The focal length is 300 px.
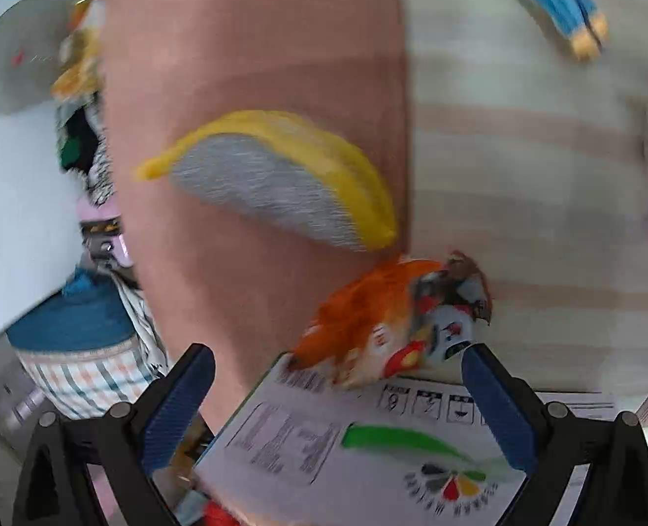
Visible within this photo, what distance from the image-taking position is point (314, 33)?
0.099m

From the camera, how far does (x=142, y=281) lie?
0.218 m

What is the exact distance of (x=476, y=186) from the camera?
0.105 metres

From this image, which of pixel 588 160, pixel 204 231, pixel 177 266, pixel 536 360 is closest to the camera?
pixel 588 160

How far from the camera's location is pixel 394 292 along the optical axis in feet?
0.407

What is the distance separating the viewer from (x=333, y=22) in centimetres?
9.4

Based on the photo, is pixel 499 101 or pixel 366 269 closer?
pixel 499 101

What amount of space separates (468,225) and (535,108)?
0.187 feet

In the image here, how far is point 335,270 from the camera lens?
146 mm

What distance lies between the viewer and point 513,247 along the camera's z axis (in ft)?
0.356

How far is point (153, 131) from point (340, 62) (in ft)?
0.395

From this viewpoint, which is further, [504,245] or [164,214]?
[164,214]

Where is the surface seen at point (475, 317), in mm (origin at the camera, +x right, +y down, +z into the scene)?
(67, 24, 119)

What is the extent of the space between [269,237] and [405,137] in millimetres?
82

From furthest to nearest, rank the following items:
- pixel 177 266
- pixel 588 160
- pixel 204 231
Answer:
pixel 177 266
pixel 204 231
pixel 588 160

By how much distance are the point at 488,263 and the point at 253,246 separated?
11.6 cm

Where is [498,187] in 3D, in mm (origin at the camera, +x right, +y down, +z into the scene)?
(68, -29, 102)

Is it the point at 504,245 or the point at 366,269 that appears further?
the point at 366,269

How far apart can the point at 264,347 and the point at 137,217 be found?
0.131 metres

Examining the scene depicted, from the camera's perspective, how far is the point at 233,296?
7.09 inches

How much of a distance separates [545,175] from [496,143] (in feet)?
0.081

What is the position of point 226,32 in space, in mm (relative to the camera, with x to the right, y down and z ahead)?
(-49, -111, 109)

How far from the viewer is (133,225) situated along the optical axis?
19.2cm
